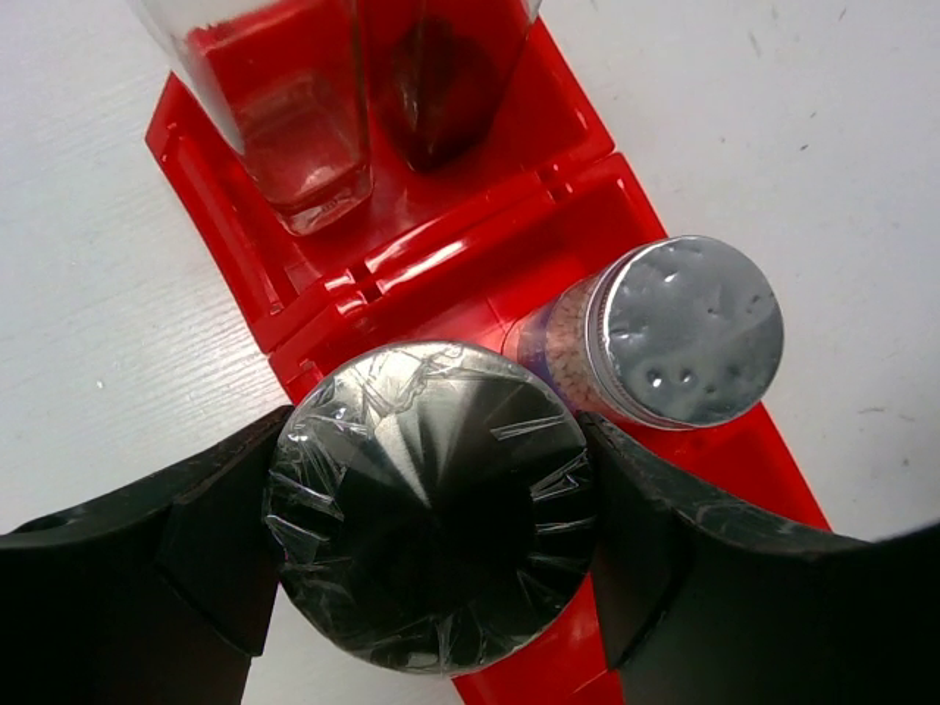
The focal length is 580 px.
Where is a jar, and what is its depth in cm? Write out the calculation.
Position in the image: (667, 341)
Opposite edges: (607, 269), (701, 427)
Size in the image = sqrt((701 - 607)^2 + (427 - 269)^2) = 184 px
Actual size ≈ 5.3 cm
Depth = focal length * actual size / size in the image = 580 * 5.3 / 184 = 16.7 cm
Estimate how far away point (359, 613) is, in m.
0.112
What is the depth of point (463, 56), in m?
0.214
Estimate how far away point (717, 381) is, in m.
0.167
